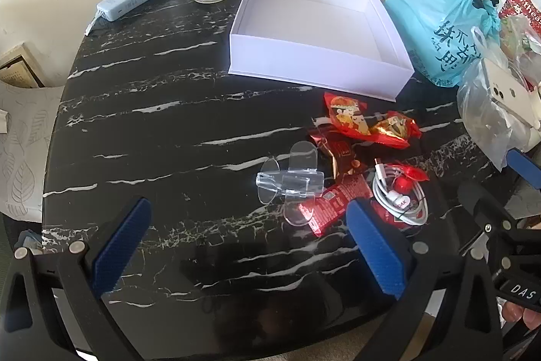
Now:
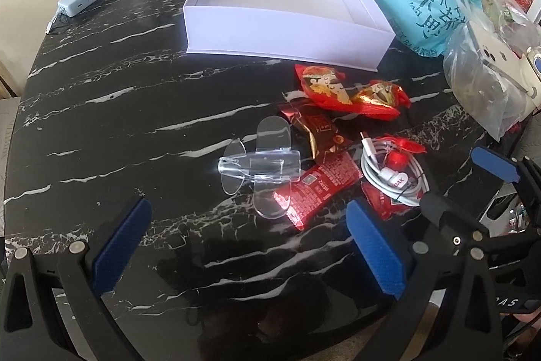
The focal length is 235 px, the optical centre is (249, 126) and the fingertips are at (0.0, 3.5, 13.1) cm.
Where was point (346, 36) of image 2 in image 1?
[371, 71]
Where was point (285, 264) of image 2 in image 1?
[303, 263]
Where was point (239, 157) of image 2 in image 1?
[273, 173]
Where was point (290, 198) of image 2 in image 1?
[313, 210]
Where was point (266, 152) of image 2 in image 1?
[296, 171]
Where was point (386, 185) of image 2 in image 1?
[391, 205]
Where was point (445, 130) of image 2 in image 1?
[450, 158]
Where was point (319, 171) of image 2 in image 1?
[337, 189]
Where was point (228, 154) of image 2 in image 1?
[265, 170]
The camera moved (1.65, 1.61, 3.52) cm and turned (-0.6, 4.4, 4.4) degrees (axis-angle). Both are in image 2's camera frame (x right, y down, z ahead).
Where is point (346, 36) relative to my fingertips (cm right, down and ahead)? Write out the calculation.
In image 1: (371, 71)
Lens distortion: too large to triangulate
Depth ≈ 21.5 cm
Right of the camera ≈ 10.0 cm
Down from the camera ≈ -9.2 cm
From the fingertips = (right, down, depth) − fingertips = (10.0, -9.2, 21.5) − (0.0, 3.5, 13.1) = (10.0, -12.7, 8.4) cm
Between the fingers? no
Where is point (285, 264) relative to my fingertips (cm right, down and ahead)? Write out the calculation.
In image 1: (303, 263)
Lens distortion: too large to triangulate
Depth ≈ 14.5 cm
Right of the camera ≈ 2.6 cm
Down from the camera ≈ 9.8 cm
From the fingertips = (right, down, depth) − fingertips = (2.6, 9.8, 14.5) − (0.0, 3.5, 13.1) = (2.6, 6.3, 1.4) cm
Between the fingers? no
